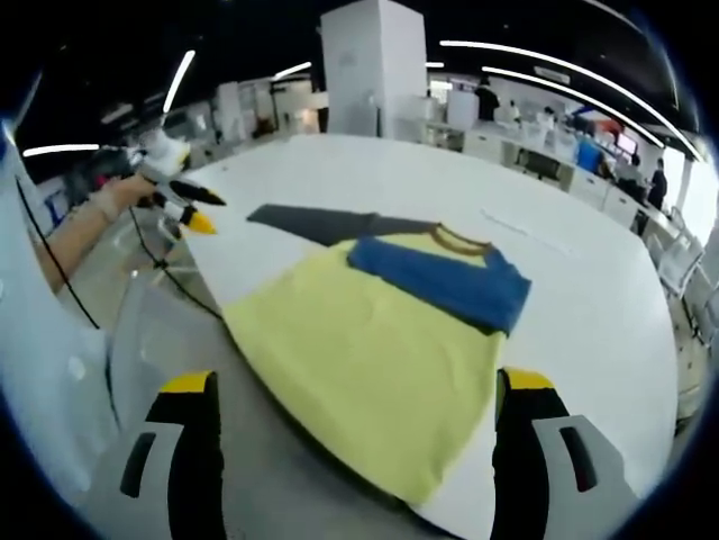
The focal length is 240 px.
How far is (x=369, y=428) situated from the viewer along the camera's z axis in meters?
0.208

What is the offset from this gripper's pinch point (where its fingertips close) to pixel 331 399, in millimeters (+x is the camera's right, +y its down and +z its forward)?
(-38, 88, 108)

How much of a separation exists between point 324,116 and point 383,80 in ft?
4.249

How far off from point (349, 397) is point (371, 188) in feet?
1.887

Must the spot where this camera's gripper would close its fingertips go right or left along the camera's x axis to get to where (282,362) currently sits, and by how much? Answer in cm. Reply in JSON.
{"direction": "left", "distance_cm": 10.3}

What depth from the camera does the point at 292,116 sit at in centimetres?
542.8

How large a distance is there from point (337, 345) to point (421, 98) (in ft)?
9.245

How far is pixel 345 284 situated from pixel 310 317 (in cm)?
8.0

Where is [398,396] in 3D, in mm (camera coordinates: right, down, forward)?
(47, 140, 234)

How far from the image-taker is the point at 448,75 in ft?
14.468

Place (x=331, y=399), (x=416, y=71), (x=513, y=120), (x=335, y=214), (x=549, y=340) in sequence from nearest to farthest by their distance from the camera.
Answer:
(x=331, y=399)
(x=549, y=340)
(x=335, y=214)
(x=416, y=71)
(x=513, y=120)

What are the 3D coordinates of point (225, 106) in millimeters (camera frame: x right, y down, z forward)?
(-3263, -4076, 4246)

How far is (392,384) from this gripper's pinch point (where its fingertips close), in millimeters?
144

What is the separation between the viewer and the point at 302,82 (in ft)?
16.281

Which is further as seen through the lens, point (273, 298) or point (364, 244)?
point (364, 244)

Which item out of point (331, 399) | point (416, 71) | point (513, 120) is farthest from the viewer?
point (513, 120)

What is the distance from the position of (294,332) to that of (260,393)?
0.097m

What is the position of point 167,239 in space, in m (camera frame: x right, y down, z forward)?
(-1.207, -0.197, 1.173)

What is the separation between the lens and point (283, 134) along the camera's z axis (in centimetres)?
553.0

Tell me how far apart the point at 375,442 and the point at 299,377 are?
0.384ft

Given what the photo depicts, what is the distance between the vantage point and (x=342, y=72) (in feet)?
7.694

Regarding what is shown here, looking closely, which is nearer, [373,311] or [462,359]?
[462,359]

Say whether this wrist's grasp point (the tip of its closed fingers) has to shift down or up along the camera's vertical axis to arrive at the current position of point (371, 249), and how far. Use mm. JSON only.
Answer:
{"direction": "up", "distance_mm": 93}

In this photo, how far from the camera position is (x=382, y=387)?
24.5 cm

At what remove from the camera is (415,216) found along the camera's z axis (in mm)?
529

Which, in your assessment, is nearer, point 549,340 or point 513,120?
point 549,340

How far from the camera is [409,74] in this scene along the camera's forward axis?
7.456 feet
